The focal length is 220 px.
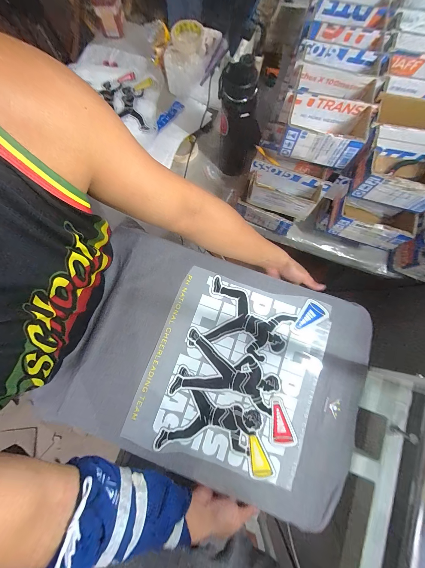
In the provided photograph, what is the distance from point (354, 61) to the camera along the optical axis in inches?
19.78

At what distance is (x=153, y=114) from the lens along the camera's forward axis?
771 millimetres

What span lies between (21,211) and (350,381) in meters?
0.583

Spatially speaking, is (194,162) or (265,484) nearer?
(265,484)

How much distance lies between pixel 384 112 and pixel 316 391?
24.10 inches

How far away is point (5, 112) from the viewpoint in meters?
0.160

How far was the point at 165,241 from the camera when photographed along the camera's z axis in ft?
1.677

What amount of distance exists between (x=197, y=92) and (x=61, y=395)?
3.050ft

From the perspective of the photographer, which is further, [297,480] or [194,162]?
[194,162]

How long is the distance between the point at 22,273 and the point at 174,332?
293mm

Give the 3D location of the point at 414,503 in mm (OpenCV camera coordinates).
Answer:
(423, 460, 472)

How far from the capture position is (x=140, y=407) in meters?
0.430

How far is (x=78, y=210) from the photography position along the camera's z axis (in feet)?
0.768

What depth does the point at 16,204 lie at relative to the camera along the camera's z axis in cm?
18.1

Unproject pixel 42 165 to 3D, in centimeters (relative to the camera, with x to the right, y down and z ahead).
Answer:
(-14.6, -10.2, 18.7)

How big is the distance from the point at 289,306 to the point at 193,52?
798 millimetres

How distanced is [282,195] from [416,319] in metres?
0.539

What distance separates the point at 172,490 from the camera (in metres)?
0.367

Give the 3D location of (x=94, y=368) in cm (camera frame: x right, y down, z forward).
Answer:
(-23.8, 17.1, 44.2)

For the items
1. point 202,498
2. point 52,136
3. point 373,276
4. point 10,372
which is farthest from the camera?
point 373,276

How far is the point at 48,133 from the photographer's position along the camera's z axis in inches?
7.05

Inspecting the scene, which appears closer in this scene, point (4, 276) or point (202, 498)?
point (4, 276)

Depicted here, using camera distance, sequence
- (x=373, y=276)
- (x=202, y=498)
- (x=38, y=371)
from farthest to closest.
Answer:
(x=373, y=276)
(x=202, y=498)
(x=38, y=371)
